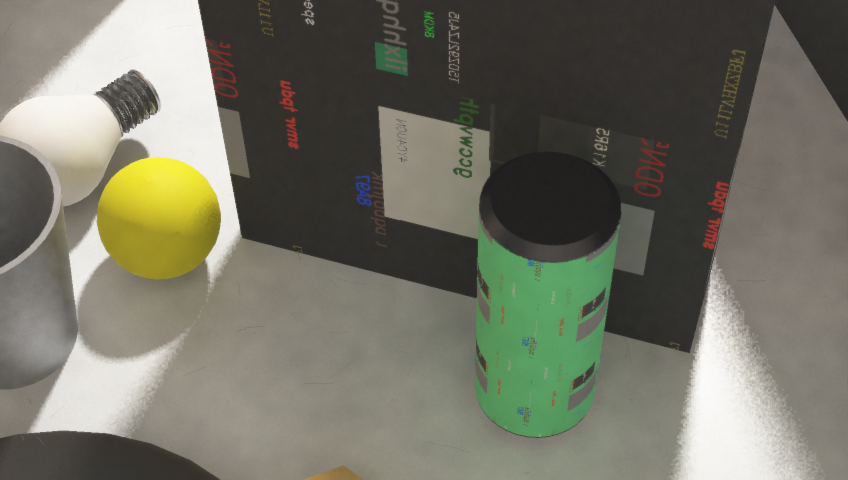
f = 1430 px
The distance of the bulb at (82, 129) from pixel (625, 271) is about 26cm.
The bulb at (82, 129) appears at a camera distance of 68cm.
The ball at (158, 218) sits 64cm from the camera.
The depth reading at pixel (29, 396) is 64cm.
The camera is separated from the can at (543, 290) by 53cm.
